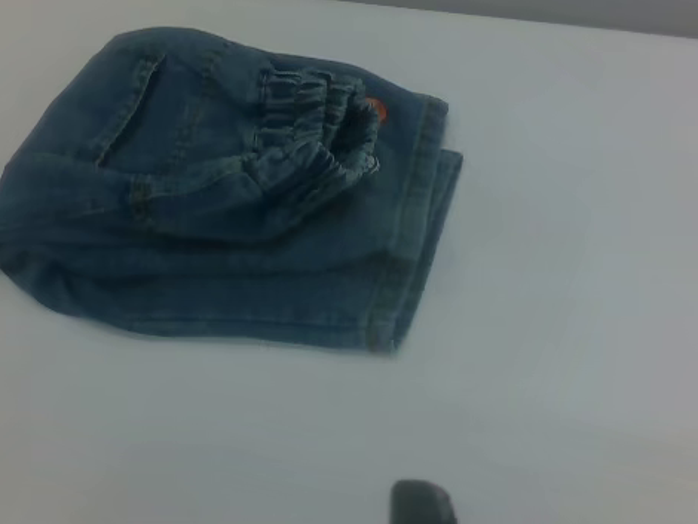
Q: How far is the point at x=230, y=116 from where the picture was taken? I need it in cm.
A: 61.1 cm
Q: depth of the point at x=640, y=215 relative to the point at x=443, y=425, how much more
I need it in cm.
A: 11.2 cm
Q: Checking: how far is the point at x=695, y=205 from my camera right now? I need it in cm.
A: 63.2 cm
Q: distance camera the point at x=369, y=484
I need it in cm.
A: 48.7 cm
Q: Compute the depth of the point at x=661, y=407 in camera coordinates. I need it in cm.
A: 52.4 cm
